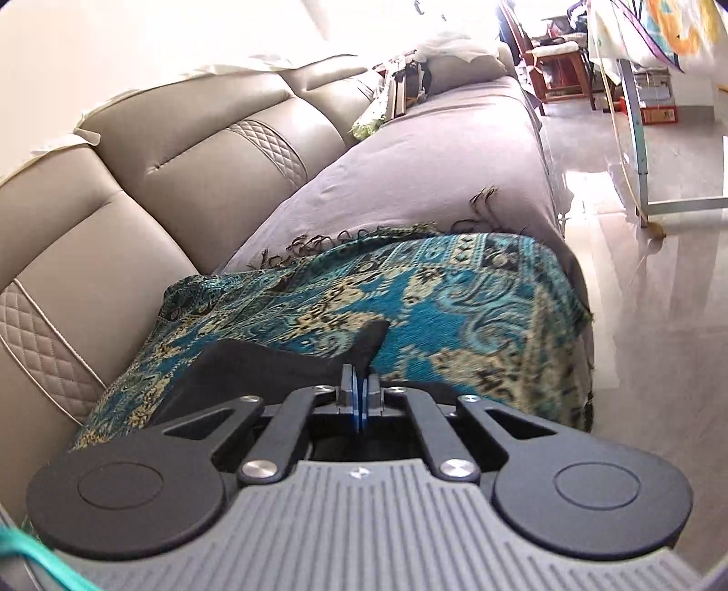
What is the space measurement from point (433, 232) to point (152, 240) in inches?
18.88

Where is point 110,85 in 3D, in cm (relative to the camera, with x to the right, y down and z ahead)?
(-62.1, -50.7, 55.4)

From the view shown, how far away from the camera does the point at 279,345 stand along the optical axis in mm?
262

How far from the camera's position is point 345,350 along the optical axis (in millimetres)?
226

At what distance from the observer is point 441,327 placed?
0.218 m

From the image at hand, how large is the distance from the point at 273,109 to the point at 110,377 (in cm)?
81.6

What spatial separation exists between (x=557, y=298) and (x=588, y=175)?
72.23 inches

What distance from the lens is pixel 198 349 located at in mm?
291

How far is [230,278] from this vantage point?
456mm

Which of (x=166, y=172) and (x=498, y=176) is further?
(x=166, y=172)

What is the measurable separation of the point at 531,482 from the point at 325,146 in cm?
99.1

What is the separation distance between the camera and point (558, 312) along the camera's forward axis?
0.699 feet

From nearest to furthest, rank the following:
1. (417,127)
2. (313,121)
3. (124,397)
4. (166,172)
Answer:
(124,397)
(166,172)
(417,127)
(313,121)

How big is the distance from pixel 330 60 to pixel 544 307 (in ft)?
4.635

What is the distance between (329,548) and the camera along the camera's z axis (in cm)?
3.8

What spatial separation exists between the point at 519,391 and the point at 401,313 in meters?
0.106

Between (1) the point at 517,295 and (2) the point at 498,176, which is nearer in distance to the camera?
(1) the point at 517,295

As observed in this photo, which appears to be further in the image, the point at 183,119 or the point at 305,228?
the point at 183,119

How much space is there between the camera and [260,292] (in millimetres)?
354

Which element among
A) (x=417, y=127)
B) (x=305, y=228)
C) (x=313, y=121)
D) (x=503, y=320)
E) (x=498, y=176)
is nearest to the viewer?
(x=503, y=320)

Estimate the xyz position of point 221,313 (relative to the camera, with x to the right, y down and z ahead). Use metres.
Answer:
(-0.149, 0.027, 0.344)

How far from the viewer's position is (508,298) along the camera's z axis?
8.62 inches

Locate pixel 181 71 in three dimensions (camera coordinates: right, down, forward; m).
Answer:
(-0.491, -0.602, 0.696)
